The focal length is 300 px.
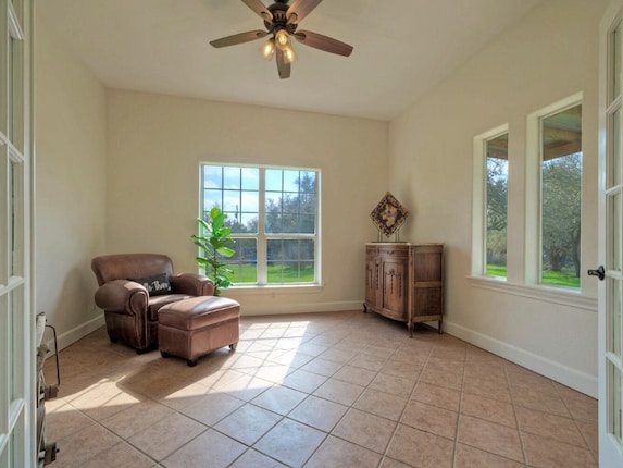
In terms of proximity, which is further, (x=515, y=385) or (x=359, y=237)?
(x=359, y=237)

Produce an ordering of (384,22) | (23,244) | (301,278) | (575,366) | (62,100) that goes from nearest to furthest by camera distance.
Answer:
(23,244) < (575,366) < (384,22) < (62,100) < (301,278)

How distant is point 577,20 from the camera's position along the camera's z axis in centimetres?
205

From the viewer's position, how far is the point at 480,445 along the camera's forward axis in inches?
60.5

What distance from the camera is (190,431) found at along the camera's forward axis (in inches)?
67.6

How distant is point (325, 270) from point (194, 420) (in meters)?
2.85

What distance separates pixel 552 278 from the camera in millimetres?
2388

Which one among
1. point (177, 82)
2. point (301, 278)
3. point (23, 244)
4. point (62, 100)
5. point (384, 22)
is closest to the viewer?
point (23, 244)

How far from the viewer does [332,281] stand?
447 cm

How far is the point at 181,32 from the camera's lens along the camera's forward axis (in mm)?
2771

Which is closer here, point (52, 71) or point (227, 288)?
point (52, 71)

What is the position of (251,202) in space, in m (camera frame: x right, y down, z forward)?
(-0.85, -0.45, 4.37)

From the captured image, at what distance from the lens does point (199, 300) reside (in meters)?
2.85

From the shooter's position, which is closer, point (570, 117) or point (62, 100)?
point (570, 117)

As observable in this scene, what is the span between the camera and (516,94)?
100 inches

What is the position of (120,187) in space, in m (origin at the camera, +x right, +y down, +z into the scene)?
(-2.43, -0.59, 3.93)

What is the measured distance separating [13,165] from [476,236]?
3.38 m

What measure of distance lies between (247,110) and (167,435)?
3.82m

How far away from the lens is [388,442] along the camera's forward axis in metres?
1.58

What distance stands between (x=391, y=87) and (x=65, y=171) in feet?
12.1

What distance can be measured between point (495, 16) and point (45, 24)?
12.8 feet

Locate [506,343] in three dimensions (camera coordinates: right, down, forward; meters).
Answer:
(1.76, 0.99, 2.62)

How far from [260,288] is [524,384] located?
10.2 feet
